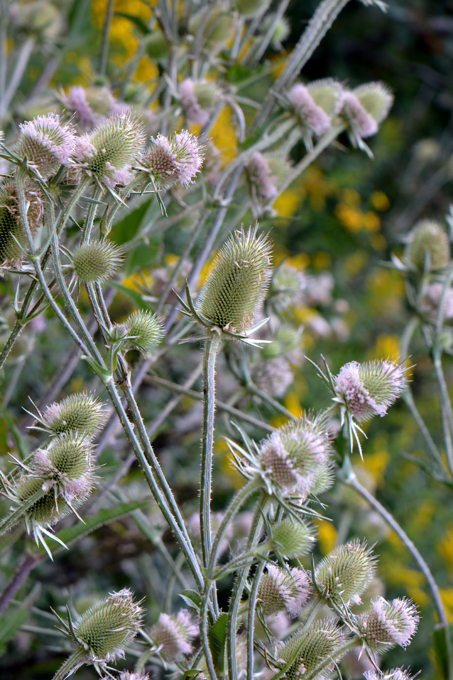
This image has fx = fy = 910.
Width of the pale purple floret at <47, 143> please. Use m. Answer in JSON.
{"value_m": 0.031}
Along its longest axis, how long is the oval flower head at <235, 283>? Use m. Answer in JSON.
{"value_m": 0.056}
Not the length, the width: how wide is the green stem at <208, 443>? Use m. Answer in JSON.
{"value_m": 0.005}
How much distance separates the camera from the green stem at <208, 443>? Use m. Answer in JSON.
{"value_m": 0.463}
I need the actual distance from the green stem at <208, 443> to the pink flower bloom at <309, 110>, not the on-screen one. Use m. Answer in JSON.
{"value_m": 0.344}
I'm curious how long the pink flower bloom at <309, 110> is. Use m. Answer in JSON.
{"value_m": 0.043}
